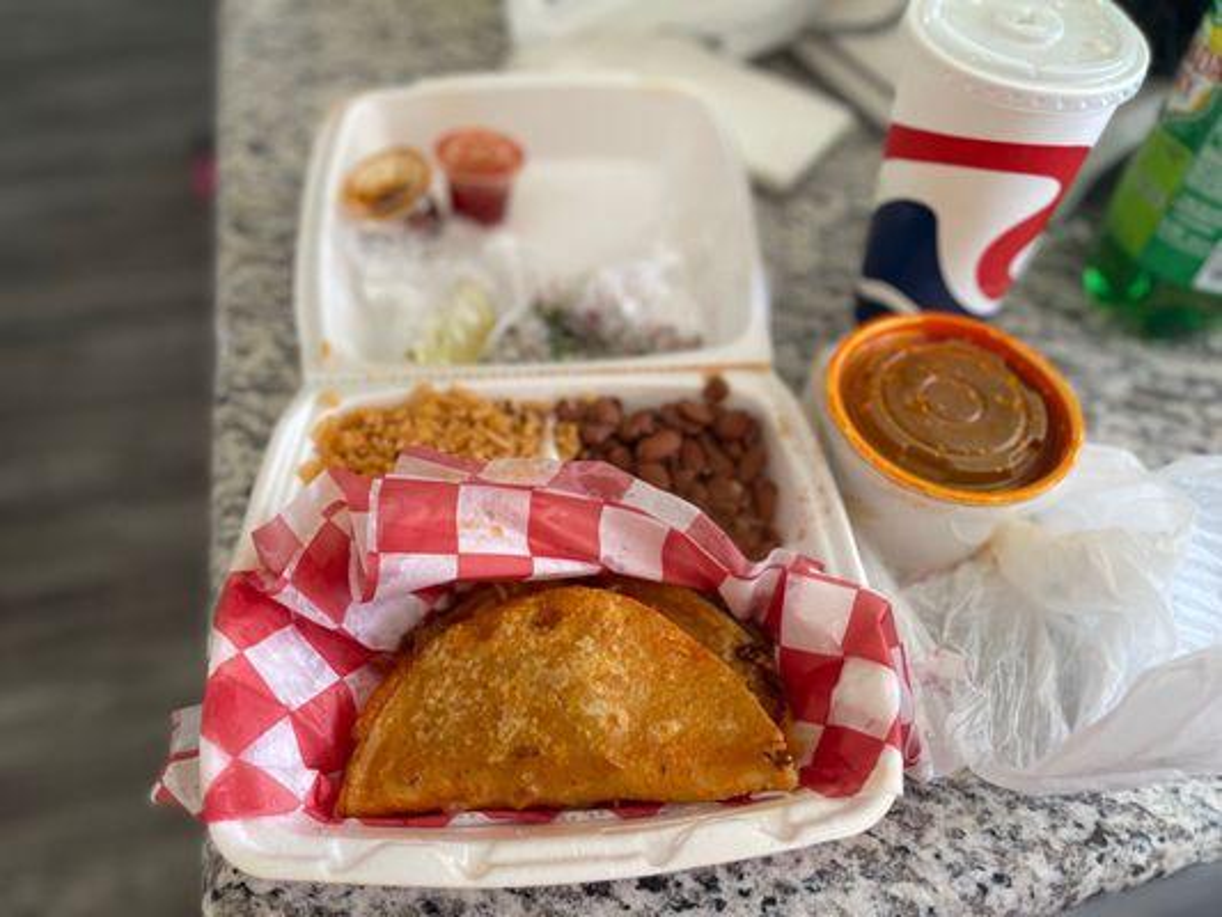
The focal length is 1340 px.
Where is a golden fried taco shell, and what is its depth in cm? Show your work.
Pixel: (558, 716)
Edges: (361, 720), (764, 711)
Apparent span = sqrt((764 - 361)^2 + (720 - 711)^2) = 403 px
True span: about 12.8 cm
Depth = focal length * true span / apparent span = 1340 * 12.8 / 403 = 42.6 cm
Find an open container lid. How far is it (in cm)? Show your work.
Pixel: (558, 207)
Edges: (301, 221), (750, 202)
Apparent span = sqrt((750 - 301)^2 + (221 - 202)^2) = 449 px
True span: about 21.5 cm
Depth = focal length * true span / apparent span = 1340 * 21.5 / 449 = 64.2 cm
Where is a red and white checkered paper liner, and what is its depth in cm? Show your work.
Pixel: (498, 533)
Edges: (216, 636), (890, 615)
Apparent span = sqrt((890 - 216)^2 + (636 - 615)^2) = 674 px
True span: about 22.1 cm
Depth = focal length * true span / apparent span = 1340 * 22.1 / 674 = 43.9 cm
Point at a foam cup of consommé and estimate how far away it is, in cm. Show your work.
Pixel: (915, 498)
Edges: (867, 539), (1021, 342)
Apparent span = sqrt((1021 - 867)^2 + (539 - 342)^2) = 250 px
True span: about 8.9 cm
Depth = focal length * true span / apparent span = 1340 * 8.9 / 250 = 47.7 cm
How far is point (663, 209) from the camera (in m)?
0.643
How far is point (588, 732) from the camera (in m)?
0.416
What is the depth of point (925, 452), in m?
0.468
